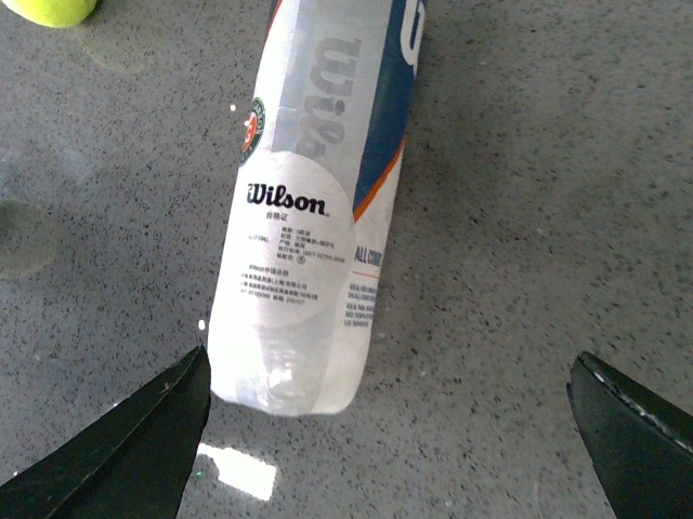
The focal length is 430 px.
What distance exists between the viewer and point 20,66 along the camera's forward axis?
34.5 cm

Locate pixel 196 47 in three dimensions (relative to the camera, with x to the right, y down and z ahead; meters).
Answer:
(-0.102, -0.148, 0.289)

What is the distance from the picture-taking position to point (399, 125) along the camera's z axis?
0.611 feet

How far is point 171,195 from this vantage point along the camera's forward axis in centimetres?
28.1

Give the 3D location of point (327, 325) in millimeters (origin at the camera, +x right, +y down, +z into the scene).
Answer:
(-8, 24, 171)

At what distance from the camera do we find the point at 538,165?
0.21m

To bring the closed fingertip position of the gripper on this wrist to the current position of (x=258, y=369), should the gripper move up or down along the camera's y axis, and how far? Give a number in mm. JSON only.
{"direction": "down", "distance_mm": 19}

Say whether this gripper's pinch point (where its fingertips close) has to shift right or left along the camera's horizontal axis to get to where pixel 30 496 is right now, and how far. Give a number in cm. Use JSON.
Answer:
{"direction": "left", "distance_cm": 5.0}

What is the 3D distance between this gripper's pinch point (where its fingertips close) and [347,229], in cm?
8.3

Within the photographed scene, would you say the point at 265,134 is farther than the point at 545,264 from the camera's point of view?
No

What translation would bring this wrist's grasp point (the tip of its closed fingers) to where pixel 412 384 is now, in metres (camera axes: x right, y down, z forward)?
(0.025, 0.038, 0.117)

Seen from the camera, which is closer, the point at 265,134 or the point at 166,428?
the point at 166,428

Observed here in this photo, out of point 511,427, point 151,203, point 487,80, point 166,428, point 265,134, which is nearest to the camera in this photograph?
point 166,428

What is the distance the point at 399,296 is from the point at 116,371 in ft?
0.64

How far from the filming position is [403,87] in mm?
184

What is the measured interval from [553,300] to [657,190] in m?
0.07

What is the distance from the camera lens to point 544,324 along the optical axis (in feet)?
0.66

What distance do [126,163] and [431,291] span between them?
22.7cm

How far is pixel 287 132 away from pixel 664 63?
0.577 ft

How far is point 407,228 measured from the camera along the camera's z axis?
226 millimetres

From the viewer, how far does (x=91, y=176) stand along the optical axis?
0.31 metres

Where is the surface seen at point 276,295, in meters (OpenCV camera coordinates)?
(-0.027, 0.012, 0.169)

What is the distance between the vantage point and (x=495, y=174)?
0.21m

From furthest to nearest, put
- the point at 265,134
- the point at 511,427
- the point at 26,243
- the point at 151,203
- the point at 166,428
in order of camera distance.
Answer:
the point at 26,243, the point at 151,203, the point at 511,427, the point at 265,134, the point at 166,428

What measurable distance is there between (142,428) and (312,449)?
0.576ft

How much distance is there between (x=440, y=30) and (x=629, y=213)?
5.35 inches

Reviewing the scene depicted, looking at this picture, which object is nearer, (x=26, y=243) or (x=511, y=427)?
(x=511, y=427)
